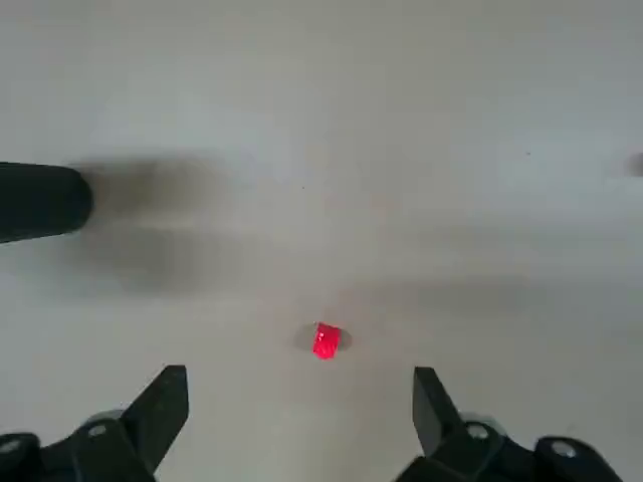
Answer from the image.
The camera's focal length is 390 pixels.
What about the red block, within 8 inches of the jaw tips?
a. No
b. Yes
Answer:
a. No
